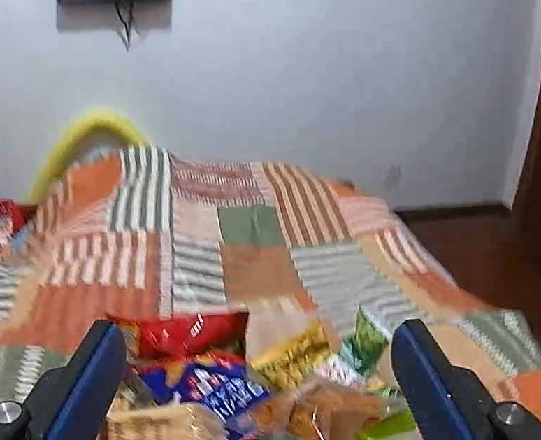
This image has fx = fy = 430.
- Which one is more in the foreground, the red bag at (182,332) or the point at (323,382)? Tell me briefly.
- It's the point at (323,382).
- What's the straight distance from the blue bag at (224,392) over to the point at (52,192)? Roughly is fine. Tell me briefly.
- I get 704mm.
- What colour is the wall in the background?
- Light bluish grey
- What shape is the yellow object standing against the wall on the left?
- It has a curved, arch-like shape.
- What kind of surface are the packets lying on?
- They are lying on what looks like a bed with a patchwork-patterned cover.
- The point at (488,18) — depth? Roughly is fine. Tell me briefly.
- Around 1731mm.
